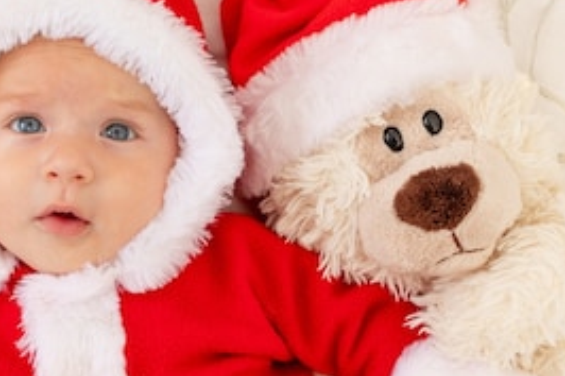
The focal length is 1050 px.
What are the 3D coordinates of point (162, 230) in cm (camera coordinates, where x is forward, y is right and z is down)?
(73, -8, 3)

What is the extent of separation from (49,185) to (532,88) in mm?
368

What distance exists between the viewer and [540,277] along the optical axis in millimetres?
750

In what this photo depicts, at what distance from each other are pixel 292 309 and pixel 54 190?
0.21 m

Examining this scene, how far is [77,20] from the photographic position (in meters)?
0.71

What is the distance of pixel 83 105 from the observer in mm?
705

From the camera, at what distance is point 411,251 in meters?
0.73

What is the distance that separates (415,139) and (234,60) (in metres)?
0.16

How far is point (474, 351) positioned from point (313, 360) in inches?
4.8

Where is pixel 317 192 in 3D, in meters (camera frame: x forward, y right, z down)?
(0.77, 0.02, 0.00)

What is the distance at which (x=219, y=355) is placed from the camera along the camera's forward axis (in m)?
0.78

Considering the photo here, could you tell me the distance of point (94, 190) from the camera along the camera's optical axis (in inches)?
27.3

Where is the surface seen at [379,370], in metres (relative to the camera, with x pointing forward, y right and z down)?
(0.78, 0.07, 0.13)

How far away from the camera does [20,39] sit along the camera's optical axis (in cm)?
71

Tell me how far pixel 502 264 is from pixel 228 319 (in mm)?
200

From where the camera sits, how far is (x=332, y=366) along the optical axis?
0.81m

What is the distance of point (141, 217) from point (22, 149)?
9cm

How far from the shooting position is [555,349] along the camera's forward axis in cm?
78
